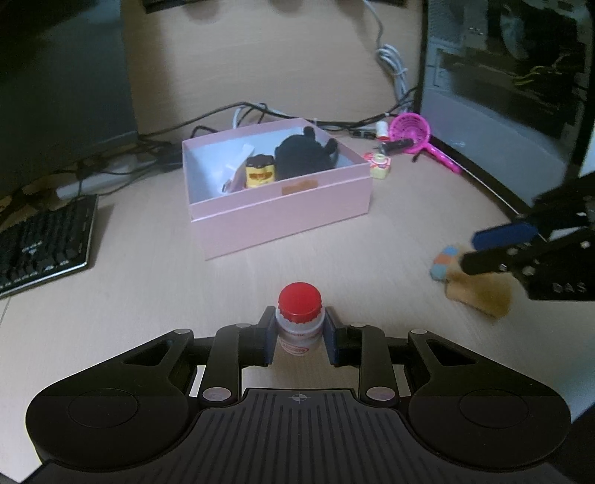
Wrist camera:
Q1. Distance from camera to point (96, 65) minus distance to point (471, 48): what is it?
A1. -5.2 centimetres

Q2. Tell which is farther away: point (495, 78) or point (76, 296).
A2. point (495, 78)

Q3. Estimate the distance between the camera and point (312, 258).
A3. 27.6 centimetres

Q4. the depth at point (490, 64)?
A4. 29.1 centimetres

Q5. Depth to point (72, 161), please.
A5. 31.6 centimetres

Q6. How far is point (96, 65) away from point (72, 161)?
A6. 15.5 centimetres

